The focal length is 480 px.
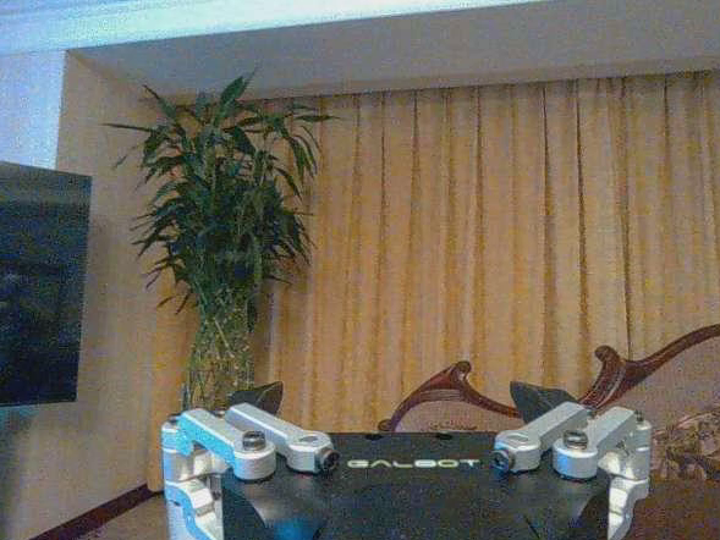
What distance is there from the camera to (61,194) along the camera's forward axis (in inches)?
79.46

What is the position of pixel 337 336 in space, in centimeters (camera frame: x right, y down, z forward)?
(-12.0, 36.7, 265.6)

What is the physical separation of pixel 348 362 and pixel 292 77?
60.42 inches

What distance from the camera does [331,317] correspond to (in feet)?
8.766

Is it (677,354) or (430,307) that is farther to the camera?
(430,307)

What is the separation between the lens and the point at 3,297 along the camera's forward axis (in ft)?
6.019

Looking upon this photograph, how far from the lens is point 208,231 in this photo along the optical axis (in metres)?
1.944

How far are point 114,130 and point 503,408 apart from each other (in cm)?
235.3

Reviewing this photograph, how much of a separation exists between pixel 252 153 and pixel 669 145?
208.2 cm

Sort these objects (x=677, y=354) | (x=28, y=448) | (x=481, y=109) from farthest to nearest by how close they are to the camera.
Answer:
1. (x=481, y=109)
2. (x=28, y=448)
3. (x=677, y=354)

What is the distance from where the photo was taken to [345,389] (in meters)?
2.626

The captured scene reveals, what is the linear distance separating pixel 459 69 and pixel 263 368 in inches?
73.90

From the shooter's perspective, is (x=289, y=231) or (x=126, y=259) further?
(x=126, y=259)

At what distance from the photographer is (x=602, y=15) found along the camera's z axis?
1.882 meters

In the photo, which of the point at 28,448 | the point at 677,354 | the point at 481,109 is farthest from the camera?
the point at 481,109

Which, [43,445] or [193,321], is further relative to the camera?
[193,321]

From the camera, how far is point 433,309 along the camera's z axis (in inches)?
99.62

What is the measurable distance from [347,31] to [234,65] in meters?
0.667

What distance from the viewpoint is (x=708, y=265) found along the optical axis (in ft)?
7.524

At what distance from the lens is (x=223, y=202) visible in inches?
78.82

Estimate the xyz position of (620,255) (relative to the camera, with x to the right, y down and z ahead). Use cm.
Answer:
(129.4, -7.0, 234.9)

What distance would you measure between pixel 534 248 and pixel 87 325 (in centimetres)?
228.0

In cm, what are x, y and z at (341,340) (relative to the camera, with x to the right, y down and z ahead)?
(-10.0, 38.7, 265.2)
